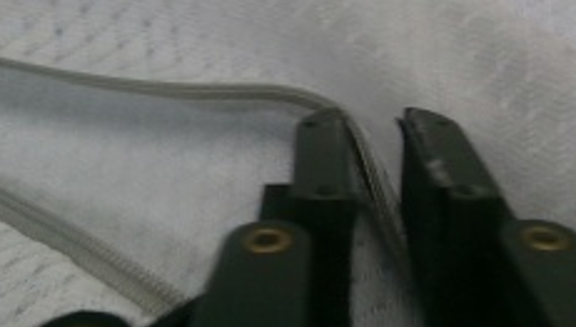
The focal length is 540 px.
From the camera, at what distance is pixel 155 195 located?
4.05 inches

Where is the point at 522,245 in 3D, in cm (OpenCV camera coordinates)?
(3.0, 1.1, 6.7)

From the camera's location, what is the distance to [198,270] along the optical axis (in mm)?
96

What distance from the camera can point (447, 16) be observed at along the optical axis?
0.13 meters

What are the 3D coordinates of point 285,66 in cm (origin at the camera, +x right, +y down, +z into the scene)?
(0.0, -2.2, 12.2)

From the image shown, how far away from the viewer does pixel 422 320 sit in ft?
0.29

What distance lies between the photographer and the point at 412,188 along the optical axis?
3.45 inches

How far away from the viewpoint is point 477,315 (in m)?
0.08

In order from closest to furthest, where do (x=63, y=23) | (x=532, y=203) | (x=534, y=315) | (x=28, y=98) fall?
(x=534, y=315)
(x=532, y=203)
(x=28, y=98)
(x=63, y=23)

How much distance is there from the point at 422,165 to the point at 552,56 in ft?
0.19

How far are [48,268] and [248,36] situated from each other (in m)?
0.07

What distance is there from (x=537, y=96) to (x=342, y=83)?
40 mm

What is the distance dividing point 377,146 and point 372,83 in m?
0.02

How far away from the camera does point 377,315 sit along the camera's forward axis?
8.9cm

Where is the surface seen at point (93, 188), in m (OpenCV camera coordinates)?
(-0.036, 0.004, 0.105)

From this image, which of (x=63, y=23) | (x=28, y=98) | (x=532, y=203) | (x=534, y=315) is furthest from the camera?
(x=63, y=23)

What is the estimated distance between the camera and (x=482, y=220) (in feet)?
0.24

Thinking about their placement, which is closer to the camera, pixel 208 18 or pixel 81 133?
pixel 81 133

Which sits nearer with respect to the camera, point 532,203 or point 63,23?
point 532,203

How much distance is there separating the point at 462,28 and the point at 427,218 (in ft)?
0.23

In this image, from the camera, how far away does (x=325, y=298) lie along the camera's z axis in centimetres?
7.9
